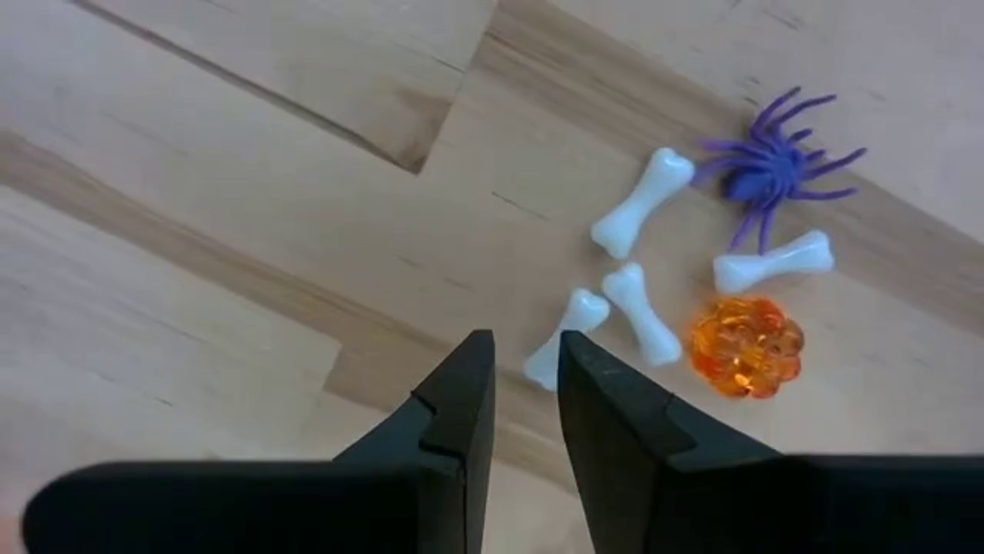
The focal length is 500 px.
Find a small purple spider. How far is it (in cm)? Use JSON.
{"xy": [771, 168], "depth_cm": 10.5}
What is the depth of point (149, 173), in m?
0.11
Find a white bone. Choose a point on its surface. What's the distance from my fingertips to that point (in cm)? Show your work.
Where the fingertips would meet: at (535, 358), depth ≈ 10.9 cm
White bone: at (668, 176), depth ≈ 10.5 cm
Ahead = object depth − fingertip depth = 10.5 − 10.9 = -0.4 cm
Right of the fingertips ≈ 2.8 cm
Down from the fingertips ≈ -3.9 cm
Total distance = √(ahead² + right² + down²) = √((-0.4)² + 2.8² + (-3.9)²) = 4.8 cm
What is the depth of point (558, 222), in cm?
11.1
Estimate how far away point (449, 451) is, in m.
0.06
